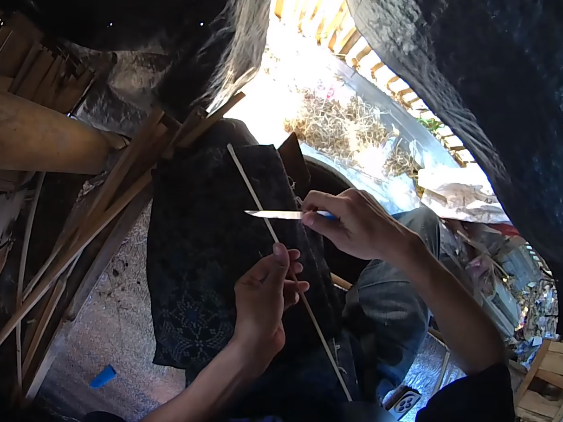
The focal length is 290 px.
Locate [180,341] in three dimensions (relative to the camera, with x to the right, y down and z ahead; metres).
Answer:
(-0.130, 0.182, 0.341)

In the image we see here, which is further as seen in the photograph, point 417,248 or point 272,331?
point 417,248

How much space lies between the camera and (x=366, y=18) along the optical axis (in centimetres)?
52.5

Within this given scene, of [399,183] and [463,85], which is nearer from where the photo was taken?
[463,85]

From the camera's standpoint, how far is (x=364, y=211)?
0.328 m

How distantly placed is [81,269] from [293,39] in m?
1.141

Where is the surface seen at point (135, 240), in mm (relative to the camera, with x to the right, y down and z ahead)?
(-259, 57, 464)

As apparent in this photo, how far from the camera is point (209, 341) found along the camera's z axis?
0.339 m

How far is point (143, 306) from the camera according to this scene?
47.3 centimetres

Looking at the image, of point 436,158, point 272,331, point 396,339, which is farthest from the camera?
point 436,158

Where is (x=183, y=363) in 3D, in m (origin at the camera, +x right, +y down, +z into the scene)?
(-0.128, 0.220, 0.345)

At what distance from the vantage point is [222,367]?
0.263 m

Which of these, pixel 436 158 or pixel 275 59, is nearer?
pixel 275 59

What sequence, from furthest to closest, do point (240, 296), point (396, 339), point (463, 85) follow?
point (463, 85) → point (396, 339) → point (240, 296)

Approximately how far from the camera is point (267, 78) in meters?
1.037

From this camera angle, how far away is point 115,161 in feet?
1.336

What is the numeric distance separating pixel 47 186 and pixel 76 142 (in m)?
0.276

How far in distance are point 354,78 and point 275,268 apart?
0.986 m

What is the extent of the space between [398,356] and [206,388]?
0.302 meters

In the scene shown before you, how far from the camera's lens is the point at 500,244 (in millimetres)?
1238

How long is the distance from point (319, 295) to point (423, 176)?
927 mm

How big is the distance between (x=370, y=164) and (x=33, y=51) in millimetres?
1122

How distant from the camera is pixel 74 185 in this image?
1.595 feet
